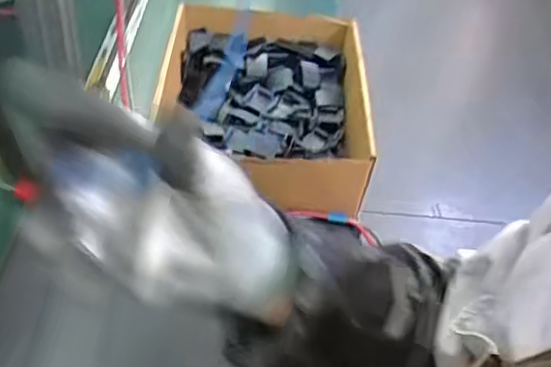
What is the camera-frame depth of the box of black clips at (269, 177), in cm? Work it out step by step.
Edge pixels: (153, 109), (371, 109)
True span across the line of sight ~ 25.2 cm
Span in the image = 371 - 153 = 218 px
Focal length ~ 600 px
Distance from the camera = focal length * true span / span in the image = 600 * 25.2 / 218 = 69.4 cm
